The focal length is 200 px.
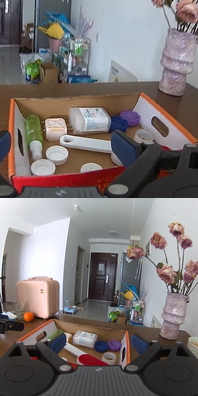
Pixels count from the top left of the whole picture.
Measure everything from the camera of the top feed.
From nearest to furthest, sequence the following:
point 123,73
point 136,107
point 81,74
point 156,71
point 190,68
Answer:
point 136,107
point 190,68
point 156,71
point 123,73
point 81,74

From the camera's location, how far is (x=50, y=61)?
2598mm

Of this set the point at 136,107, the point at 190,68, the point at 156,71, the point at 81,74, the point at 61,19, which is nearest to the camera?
the point at 136,107

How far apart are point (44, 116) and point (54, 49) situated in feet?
7.616

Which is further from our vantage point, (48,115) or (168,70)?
(168,70)

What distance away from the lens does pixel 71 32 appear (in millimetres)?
2286

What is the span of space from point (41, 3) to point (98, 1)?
1.221 meters

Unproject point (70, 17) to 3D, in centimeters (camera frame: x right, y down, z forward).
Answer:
(-40.6, -126.0, 283.9)

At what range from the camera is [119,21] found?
1511 mm

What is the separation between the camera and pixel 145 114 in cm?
48.3

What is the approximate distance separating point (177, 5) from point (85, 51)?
1724 millimetres

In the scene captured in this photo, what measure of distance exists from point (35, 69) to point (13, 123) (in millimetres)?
2254

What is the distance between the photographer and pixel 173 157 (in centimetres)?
9.4

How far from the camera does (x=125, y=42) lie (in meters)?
1.457

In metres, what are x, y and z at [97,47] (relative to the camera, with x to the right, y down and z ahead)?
(-0.011, -0.527, 1.969)

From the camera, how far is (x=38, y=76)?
8.096 ft

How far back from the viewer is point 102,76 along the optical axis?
1.890 meters

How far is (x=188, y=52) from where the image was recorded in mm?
626

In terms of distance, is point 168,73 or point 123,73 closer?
point 168,73

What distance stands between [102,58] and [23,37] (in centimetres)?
292.0

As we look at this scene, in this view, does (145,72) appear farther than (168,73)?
Yes

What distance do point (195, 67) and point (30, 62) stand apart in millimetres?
2261

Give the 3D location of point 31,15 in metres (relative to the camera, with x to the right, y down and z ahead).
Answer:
(-1.524, -1.965, 4.080)
